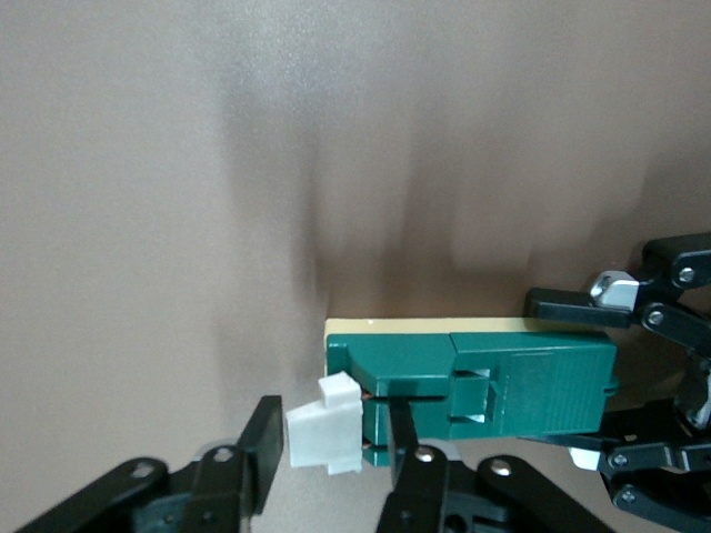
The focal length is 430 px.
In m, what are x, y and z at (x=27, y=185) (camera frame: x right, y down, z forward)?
(-0.135, -0.034, 0.174)

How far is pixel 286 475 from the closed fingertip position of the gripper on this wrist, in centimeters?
7.9

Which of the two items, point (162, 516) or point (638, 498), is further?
point (638, 498)

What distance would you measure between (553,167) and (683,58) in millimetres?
62

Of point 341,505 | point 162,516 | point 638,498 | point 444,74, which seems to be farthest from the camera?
point 341,505

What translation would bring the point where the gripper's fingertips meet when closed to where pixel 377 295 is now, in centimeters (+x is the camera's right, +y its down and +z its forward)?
(1.9, -4.7, 2.9)

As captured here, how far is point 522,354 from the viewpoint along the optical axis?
6.65 inches

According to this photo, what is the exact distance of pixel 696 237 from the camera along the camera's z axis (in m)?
0.17

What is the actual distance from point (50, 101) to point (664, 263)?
0.25m

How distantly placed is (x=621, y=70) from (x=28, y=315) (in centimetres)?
27.2

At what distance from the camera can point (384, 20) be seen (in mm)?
160

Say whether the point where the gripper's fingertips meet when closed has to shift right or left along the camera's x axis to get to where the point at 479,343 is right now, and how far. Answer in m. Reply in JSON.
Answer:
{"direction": "right", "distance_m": 0.059}

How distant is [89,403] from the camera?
20.5cm

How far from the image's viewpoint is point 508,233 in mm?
187

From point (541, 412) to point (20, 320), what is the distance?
231 mm

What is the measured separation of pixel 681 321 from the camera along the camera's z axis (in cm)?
16.7

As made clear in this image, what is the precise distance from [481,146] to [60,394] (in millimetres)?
223

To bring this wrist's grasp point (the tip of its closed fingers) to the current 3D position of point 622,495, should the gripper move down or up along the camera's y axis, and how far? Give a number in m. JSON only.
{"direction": "down", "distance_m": 0.044}

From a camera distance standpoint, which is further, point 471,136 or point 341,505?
point 341,505

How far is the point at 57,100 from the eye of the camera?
0.17m

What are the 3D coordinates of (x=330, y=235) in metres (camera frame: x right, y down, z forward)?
(-0.012, -0.014, 0.184)

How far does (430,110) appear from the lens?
6.70 inches

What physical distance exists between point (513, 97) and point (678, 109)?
0.226 ft

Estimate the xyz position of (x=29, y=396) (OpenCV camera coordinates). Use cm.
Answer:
(-15.6, 6.1, 20.2)

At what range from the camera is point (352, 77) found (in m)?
0.17

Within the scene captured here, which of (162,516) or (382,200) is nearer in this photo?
(162,516)

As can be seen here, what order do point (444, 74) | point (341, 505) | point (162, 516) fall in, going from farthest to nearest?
point (341, 505) > point (444, 74) > point (162, 516)
